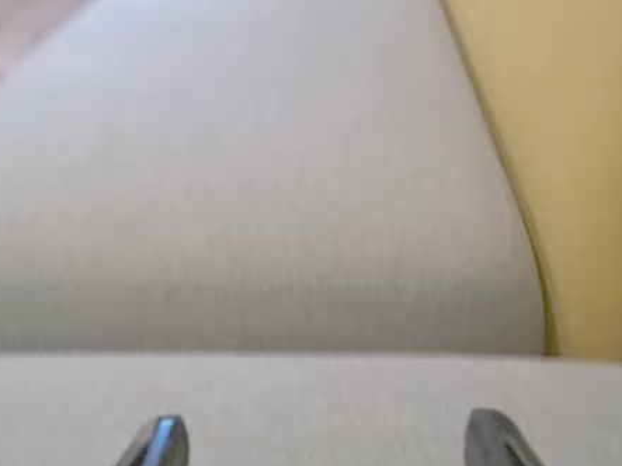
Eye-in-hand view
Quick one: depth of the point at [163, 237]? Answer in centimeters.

50.6 cm

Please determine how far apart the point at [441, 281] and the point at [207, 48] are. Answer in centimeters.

45.6 cm

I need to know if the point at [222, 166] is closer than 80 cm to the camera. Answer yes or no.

yes

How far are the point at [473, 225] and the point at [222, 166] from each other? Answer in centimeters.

20.1 cm

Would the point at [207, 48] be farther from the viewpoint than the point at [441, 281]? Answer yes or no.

yes

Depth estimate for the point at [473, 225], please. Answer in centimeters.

53.0 cm

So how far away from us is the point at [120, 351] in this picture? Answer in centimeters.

48.2 cm

